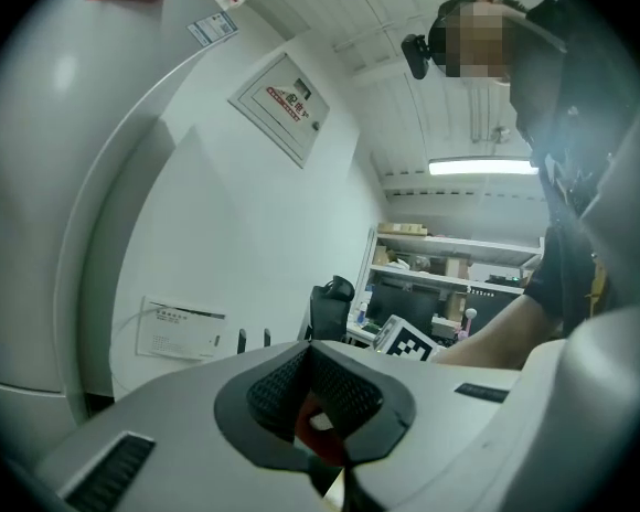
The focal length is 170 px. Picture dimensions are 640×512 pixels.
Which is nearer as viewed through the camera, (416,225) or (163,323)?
(163,323)

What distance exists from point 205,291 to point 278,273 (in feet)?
1.12

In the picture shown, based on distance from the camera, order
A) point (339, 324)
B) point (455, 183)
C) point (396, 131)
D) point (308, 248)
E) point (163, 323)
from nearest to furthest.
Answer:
point (163, 323)
point (308, 248)
point (339, 324)
point (396, 131)
point (455, 183)

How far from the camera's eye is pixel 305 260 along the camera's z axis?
922 millimetres

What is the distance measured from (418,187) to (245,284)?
2.52 m

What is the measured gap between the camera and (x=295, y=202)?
2.660 ft

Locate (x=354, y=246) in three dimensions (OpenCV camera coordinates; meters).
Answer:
(0.390, -0.105, 1.852)

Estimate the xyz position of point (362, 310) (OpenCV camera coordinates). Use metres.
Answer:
(0.435, 0.556, 1.634)

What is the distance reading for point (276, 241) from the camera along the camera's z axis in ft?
2.47

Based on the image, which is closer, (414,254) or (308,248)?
(308,248)

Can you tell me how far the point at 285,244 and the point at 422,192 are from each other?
267.9 centimetres

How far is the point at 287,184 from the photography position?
2.482 ft

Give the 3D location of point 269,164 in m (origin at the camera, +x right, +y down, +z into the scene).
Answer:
(-0.219, -0.404, 0.663)

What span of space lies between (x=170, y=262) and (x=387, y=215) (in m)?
2.93

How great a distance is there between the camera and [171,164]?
0.38 metres

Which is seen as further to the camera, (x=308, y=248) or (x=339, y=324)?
(x=339, y=324)

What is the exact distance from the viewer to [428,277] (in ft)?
5.32

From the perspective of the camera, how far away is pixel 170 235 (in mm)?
416

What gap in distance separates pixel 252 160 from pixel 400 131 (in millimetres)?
1888

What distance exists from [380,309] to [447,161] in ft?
5.25

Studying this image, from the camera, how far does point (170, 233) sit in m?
0.41

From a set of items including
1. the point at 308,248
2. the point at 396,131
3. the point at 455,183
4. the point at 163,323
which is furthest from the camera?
the point at 455,183

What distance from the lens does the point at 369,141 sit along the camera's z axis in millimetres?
1865
